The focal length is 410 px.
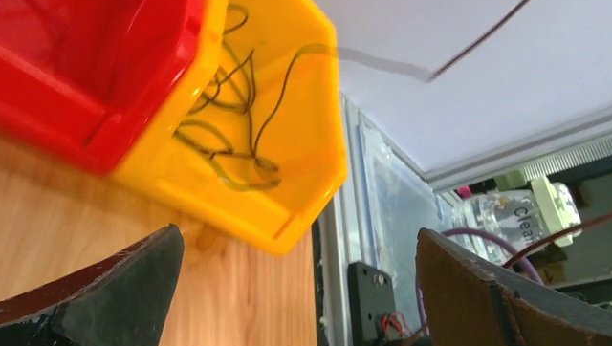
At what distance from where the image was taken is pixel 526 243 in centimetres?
63.0

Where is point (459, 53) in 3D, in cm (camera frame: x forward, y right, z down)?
(46.4, 17.0, -13.3)

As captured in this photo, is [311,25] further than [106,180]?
Yes

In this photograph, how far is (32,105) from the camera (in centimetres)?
15.4

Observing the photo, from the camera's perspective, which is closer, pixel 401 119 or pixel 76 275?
pixel 76 275

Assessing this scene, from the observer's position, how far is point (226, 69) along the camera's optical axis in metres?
0.320

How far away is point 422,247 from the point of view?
0.467ft

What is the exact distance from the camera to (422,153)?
0.621 m

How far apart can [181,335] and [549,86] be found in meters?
0.512

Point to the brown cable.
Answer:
(596, 222)

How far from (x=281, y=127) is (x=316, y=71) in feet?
0.160

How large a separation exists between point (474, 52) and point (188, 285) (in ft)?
1.302

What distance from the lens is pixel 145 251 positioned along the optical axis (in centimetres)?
11.3

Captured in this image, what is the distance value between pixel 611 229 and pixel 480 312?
4186 mm

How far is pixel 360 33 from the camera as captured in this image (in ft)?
1.425

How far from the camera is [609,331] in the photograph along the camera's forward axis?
6.3cm

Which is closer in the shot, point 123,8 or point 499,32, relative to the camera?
point 123,8

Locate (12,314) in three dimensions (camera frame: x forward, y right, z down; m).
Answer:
(0.070, -0.051, 0.025)
